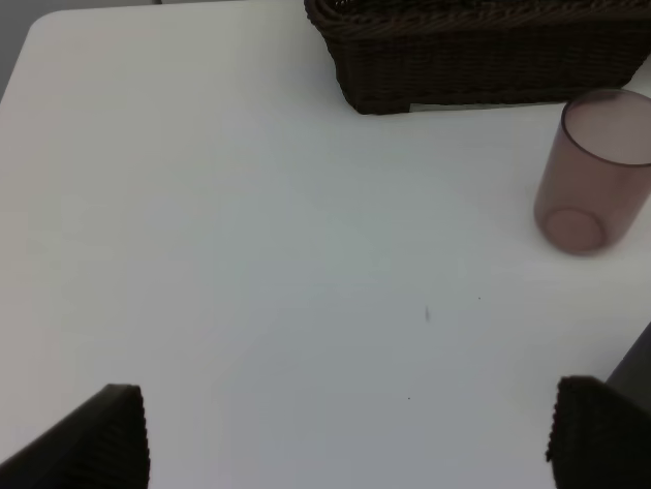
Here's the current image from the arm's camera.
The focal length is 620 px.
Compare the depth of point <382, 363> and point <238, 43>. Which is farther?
Point <238, 43>.
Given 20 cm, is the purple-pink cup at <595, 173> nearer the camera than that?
No.
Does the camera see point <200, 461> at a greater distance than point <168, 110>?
No.
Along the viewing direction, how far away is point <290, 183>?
51.8 cm.
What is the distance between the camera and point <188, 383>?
40.6 cm.
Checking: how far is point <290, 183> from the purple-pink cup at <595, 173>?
23.4 cm.
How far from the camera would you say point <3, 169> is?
53.8 cm.
